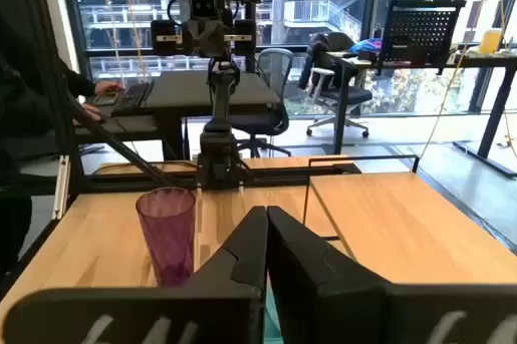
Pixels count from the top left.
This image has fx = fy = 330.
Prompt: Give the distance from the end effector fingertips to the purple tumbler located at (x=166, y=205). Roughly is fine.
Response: 43 centimetres in a straight line.

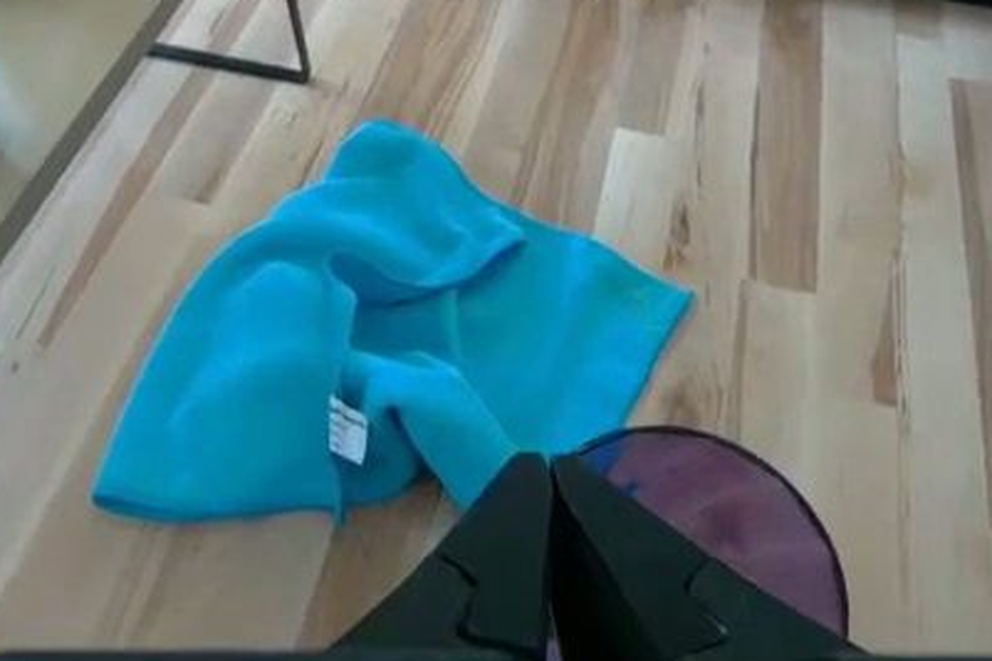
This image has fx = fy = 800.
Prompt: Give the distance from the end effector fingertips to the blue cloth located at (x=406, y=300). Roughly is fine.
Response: 32 centimetres in a straight line.

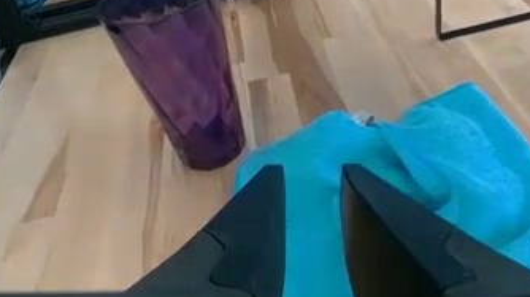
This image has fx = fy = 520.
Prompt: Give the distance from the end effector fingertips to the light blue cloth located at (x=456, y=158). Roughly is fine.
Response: 27 centimetres in a straight line.

